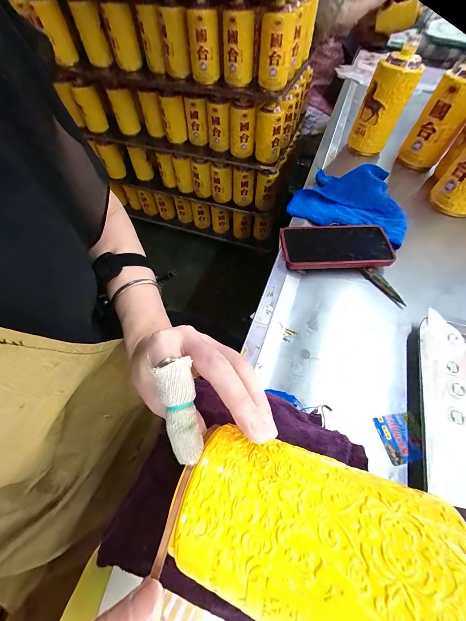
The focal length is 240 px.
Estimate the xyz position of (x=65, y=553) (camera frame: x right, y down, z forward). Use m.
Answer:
(-0.184, 0.267, 0.266)

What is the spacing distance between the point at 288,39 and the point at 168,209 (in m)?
0.82

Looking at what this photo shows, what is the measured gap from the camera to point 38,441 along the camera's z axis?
0.17 m

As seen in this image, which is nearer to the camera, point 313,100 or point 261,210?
point 261,210

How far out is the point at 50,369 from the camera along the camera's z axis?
15.6cm

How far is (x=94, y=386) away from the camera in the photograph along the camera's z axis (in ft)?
0.90

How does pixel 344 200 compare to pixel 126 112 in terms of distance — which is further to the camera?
pixel 126 112

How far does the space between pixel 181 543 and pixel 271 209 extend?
1.09m

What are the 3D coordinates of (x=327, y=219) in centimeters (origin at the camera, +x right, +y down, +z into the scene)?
(17.2, -16.5, 44.1)

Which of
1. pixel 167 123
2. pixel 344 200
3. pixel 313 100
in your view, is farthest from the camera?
pixel 313 100

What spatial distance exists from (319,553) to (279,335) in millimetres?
221

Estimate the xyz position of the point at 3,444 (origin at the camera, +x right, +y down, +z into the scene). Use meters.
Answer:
(-0.138, 0.080, 0.145)

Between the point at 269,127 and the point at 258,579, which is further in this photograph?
the point at 269,127

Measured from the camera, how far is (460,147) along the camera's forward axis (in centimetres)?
50.0

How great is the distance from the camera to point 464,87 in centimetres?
48.3

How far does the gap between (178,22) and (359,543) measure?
3.614 feet

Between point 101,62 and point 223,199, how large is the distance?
0.62 meters

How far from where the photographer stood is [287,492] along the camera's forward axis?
0.14 meters

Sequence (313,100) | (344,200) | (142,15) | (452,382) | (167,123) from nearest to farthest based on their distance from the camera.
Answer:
(452,382)
(344,200)
(142,15)
(167,123)
(313,100)

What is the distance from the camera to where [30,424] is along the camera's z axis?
6.20 inches

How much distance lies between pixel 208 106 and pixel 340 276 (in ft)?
2.71

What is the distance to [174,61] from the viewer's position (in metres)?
0.75

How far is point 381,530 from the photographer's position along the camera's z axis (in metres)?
0.12
